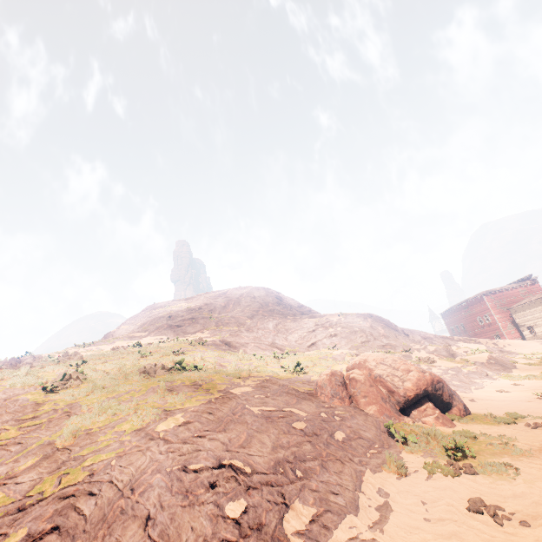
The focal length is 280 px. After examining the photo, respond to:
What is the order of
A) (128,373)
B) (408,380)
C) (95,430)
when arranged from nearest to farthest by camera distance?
1. (95,430)
2. (408,380)
3. (128,373)

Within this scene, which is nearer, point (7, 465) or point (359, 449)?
point (7, 465)

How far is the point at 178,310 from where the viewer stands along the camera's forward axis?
4036cm

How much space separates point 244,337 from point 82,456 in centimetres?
2358

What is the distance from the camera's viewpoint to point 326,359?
1713cm

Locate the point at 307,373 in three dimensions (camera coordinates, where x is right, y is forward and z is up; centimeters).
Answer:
(189, 1425, -532)

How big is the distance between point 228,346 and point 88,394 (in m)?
16.9

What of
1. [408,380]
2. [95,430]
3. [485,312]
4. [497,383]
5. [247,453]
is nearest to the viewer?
[247,453]

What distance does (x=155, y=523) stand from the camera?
441 centimetres

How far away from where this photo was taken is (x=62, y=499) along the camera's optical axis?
4594 millimetres

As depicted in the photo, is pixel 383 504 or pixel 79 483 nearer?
pixel 79 483

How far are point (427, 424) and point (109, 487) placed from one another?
9198 millimetres

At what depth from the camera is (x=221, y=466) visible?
5.62 meters

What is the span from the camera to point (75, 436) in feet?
20.8

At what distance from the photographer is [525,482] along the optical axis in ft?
19.0

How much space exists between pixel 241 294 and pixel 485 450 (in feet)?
145

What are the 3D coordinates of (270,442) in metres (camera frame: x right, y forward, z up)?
(-0.01, 6.64, -4.15)

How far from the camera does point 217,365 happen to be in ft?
46.4

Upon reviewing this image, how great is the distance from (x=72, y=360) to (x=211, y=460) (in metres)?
10.7

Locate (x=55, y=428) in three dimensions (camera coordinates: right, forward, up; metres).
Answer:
(-5.42, 6.93, -4.00)

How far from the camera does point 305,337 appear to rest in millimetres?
30253

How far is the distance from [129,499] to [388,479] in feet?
17.0

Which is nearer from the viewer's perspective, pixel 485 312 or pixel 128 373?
pixel 128 373
